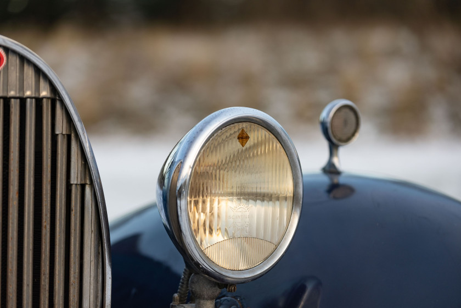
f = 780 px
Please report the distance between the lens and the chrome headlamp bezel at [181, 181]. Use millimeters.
Around 1001mm

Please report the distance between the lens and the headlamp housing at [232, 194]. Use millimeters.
Around 1058mm

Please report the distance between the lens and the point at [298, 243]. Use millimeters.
Around 1343mm

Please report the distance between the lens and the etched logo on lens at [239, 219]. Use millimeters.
Around 1065mm

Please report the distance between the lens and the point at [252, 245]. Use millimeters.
Around 1069mm

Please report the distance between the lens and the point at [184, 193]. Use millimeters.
Around 1001mm

